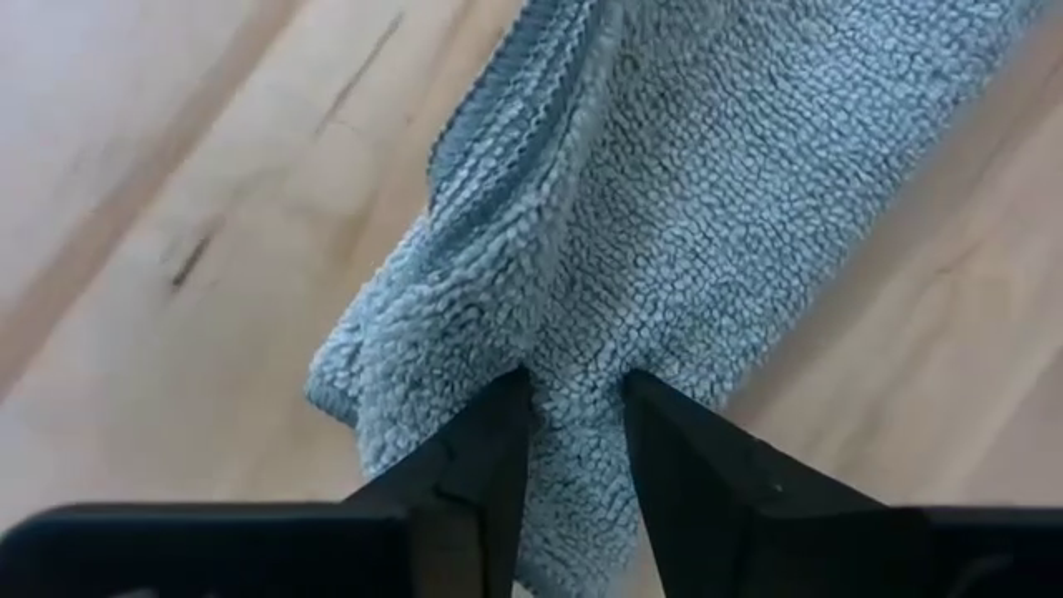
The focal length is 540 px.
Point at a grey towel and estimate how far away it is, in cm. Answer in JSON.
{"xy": [685, 142], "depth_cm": 10.5}
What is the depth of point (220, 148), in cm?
9.4
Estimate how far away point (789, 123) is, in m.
0.106
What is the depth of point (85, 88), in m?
0.090
